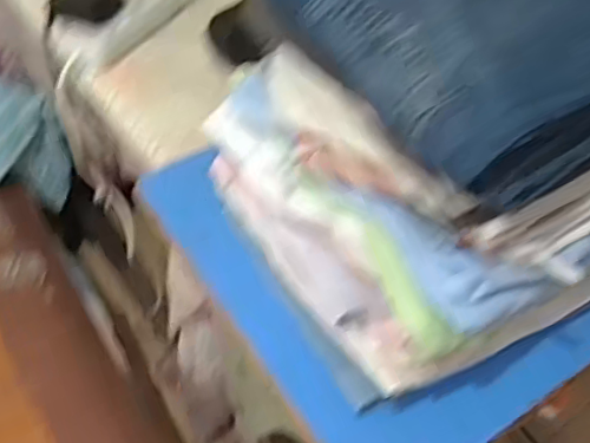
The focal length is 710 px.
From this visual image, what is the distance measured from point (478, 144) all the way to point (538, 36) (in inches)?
3.72

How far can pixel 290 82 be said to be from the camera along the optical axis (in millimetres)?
532

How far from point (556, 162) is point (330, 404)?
25.3 cm

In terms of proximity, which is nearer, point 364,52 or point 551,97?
point 551,97

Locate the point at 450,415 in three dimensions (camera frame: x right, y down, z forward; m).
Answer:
(0.122, 0.152, 0.571)

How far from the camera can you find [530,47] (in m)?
0.426

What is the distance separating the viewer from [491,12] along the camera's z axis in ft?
1.459

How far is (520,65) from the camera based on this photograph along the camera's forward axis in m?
0.416

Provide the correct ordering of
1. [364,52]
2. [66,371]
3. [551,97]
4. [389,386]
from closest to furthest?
1. [551,97]
2. [364,52]
3. [389,386]
4. [66,371]

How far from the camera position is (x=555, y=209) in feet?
1.604

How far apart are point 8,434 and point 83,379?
0.108 m

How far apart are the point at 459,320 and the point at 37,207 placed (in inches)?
38.78

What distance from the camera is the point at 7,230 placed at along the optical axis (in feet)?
3.707

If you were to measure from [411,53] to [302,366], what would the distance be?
0.894 ft

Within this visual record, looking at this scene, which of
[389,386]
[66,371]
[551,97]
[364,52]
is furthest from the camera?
[66,371]

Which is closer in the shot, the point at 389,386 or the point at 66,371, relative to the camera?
the point at 389,386

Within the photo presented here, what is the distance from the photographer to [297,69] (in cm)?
52.8

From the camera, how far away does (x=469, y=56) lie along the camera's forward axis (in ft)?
1.389

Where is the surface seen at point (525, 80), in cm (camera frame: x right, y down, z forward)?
(13.4, -8.2, 41.0)

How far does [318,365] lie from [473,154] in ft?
0.833

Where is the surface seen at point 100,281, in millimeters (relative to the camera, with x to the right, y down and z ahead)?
(-422, 129, 1535)

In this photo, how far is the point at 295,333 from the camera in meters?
0.592
